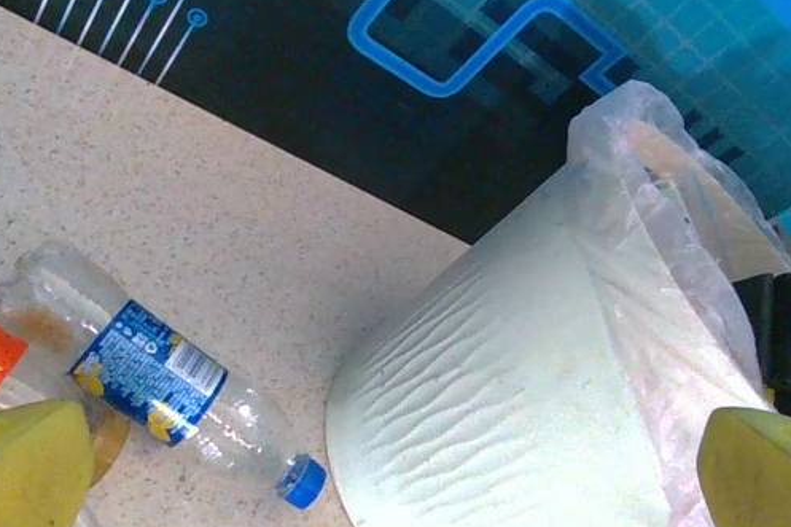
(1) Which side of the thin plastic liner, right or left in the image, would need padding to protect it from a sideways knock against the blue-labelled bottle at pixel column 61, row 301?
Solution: left
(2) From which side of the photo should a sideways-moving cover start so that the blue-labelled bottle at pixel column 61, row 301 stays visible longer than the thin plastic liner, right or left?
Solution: right
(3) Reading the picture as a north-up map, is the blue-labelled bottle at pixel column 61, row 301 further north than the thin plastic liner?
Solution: no
